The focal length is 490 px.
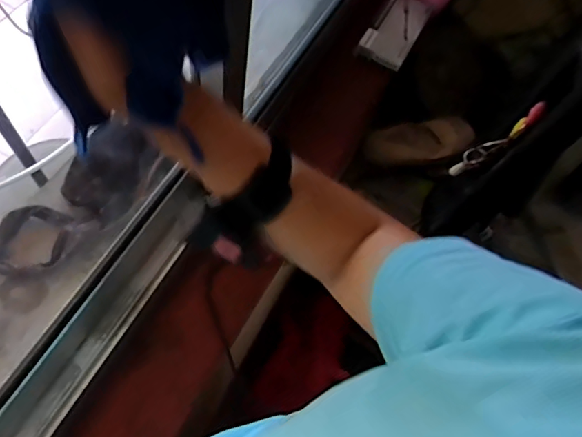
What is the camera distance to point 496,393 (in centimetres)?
23.5

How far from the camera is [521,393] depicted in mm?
228

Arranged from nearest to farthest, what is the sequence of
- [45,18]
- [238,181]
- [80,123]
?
[45,18] < [80,123] < [238,181]

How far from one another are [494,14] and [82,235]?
109.7cm

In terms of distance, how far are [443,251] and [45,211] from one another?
1.594ft

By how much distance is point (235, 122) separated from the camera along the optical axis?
0.358 meters

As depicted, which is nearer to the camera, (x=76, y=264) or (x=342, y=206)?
(x=342, y=206)

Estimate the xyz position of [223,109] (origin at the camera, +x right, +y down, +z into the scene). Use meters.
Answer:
(-0.051, -0.082, 0.357)

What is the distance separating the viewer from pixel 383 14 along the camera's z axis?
790 millimetres

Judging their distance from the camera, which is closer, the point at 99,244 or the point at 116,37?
the point at 116,37

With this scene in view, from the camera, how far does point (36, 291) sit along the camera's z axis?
0.583 m

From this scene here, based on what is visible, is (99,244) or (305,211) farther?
(99,244)

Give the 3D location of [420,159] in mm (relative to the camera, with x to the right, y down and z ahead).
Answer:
(217, -105, 872)

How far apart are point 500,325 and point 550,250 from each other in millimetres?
700

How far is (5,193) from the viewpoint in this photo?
1.353 m

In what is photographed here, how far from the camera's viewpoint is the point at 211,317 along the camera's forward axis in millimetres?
586

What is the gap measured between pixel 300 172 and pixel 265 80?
1.155 ft

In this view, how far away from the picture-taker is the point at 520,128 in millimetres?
543

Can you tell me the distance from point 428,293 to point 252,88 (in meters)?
0.463

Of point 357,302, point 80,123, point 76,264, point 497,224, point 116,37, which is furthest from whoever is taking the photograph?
point 497,224

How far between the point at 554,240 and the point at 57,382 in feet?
2.540

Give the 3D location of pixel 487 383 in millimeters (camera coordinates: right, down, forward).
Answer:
(85, 71, 241)

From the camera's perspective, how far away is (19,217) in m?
0.592
